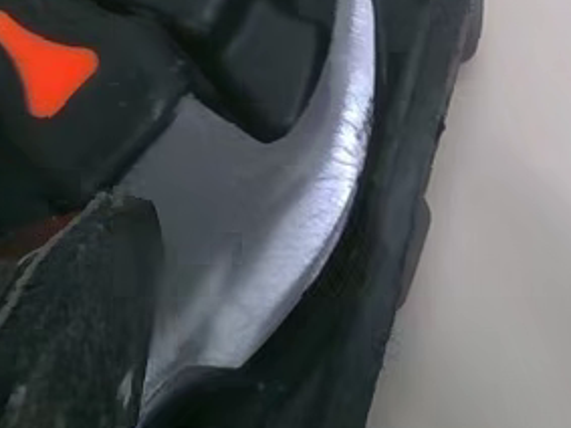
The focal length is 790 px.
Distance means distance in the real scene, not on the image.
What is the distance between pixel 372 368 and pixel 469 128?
5.0 cm

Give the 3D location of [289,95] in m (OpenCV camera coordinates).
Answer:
(0.000, -0.020, 0.130)

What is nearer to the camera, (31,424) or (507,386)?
(31,424)

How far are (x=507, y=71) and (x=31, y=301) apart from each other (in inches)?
3.81

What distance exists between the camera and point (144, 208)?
3.88 inches

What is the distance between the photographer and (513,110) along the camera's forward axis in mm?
135

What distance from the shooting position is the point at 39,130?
0.132 m

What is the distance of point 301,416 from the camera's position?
0.113m

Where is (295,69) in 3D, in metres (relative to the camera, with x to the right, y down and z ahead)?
(0.001, -0.024, 0.131)

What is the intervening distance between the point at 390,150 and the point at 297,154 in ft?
0.049

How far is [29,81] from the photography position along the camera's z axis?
13.4 centimetres

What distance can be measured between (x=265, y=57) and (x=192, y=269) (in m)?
0.038

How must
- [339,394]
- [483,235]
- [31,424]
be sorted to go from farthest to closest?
1. [483,235]
2. [339,394]
3. [31,424]

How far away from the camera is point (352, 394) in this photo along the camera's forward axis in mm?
108

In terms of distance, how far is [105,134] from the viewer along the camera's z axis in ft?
0.424

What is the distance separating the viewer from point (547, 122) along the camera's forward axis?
13.2 centimetres

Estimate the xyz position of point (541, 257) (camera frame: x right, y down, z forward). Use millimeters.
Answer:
(41, 7, 125)

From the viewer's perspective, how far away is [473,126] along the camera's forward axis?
0.448 feet

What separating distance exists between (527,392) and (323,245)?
1.53 inches

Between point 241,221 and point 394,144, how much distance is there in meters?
0.026

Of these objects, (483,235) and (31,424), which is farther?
(483,235)

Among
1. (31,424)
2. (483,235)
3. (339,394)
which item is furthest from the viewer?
(483,235)

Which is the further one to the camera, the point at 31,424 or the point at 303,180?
the point at 303,180
